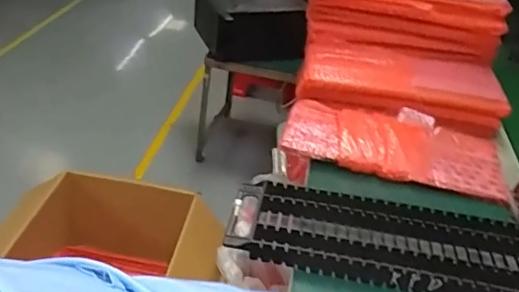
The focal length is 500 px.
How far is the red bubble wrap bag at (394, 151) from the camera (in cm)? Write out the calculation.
Edges: (284, 123), (501, 167)
Physical size ≈ 36.5 cm
Size in the image = √((501 − 284)² + (167 − 123)²) = 221 px
Distance from the camera = focal length × physical size ÷ size in the image = 500 × 36.5 ÷ 221 = 82.6 cm
